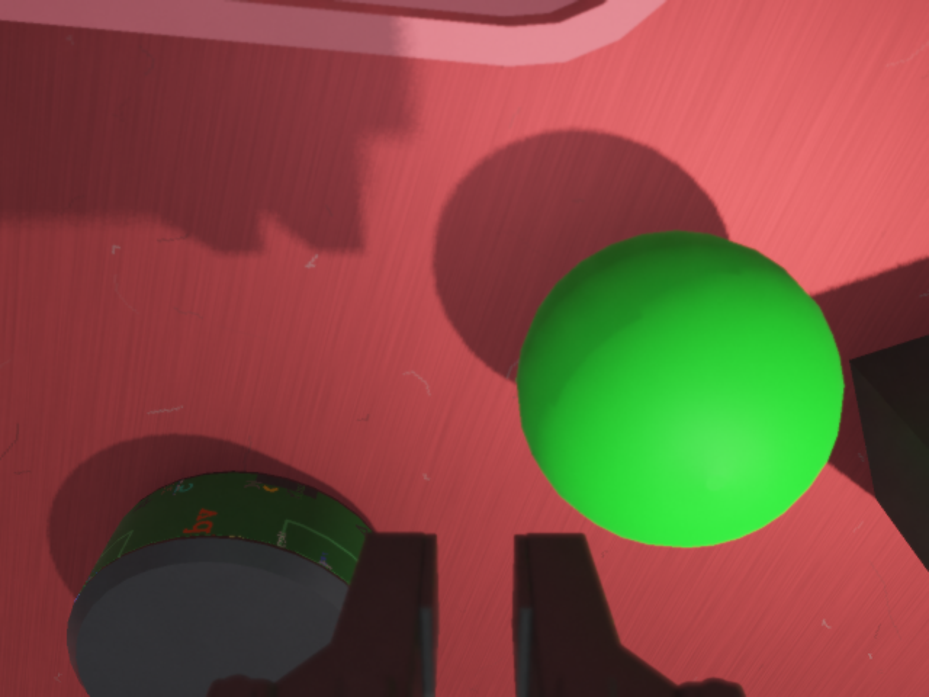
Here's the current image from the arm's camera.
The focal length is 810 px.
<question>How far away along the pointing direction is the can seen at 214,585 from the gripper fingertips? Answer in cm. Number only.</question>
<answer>5.3</answer>
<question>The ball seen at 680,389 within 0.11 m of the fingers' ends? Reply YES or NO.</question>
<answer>YES.</answer>
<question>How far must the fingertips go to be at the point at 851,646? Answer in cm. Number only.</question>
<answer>18.8</answer>
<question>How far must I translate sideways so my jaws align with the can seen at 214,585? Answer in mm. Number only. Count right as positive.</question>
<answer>-64</answer>
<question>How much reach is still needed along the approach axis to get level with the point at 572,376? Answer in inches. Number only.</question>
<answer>1.4</answer>
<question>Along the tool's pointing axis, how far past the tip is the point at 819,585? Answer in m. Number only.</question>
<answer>0.093</answer>
